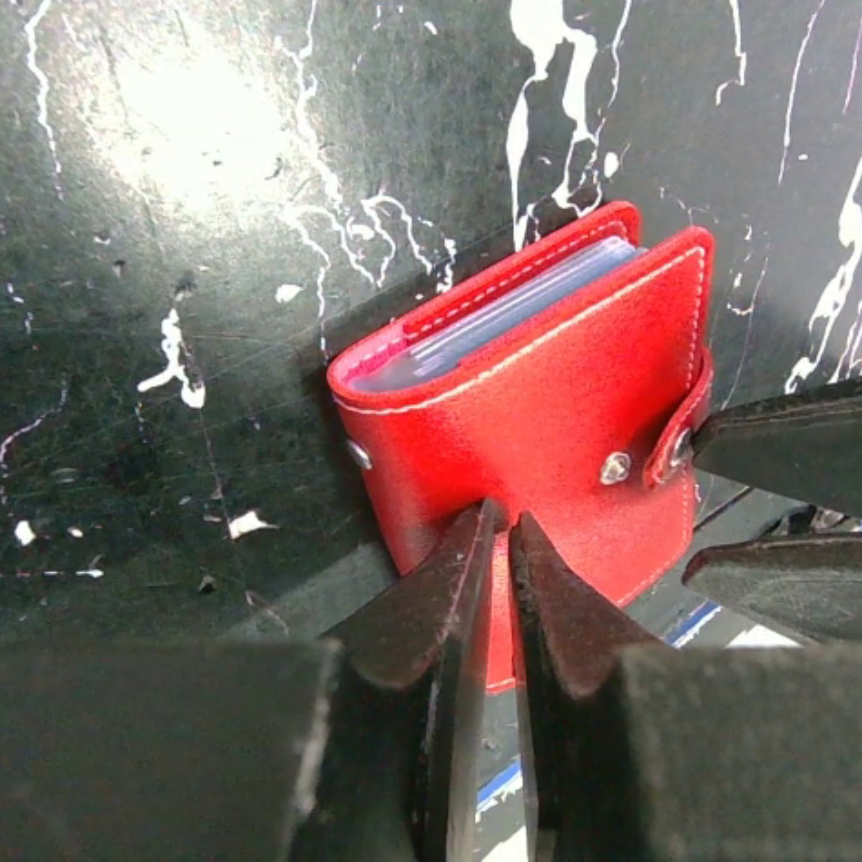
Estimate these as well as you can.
The range from the camera to the red card holder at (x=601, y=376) is 137 mm.
The lateral move that lines the hand up with the red card holder is 20 mm right.
